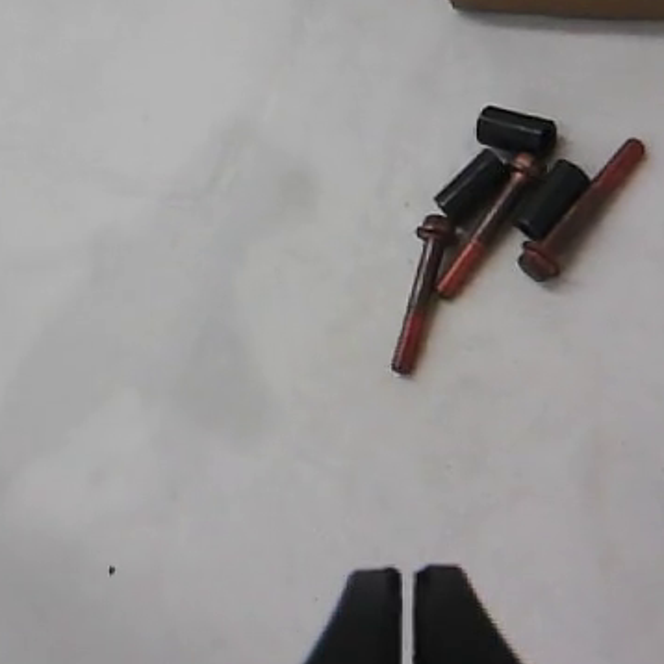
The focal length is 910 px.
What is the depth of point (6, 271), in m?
0.547
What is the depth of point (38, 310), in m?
0.523
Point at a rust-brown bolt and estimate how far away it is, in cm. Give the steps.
Position in the image: (525, 167)
Edge pixels: (447, 298), (533, 156)
Size in the image = √((533 - 447)² + (298 - 156)²) = 166 px
Actual size ≈ 7.3 cm
Distance from the camera = focal length · actual size / size in the image = 910 · 7.3 / 166 = 40.0 cm
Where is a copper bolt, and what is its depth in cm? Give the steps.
Position in the image: (542, 256)
Edge pixels: (531, 275), (629, 140)
Size in the image = √((629 - 531)² + (275 - 140)²) = 167 px
Actual size ≈ 7.1 cm
Distance from the camera = focal length · actual size / size in the image = 910 · 7.1 / 167 = 38.7 cm
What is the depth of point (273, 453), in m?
0.415
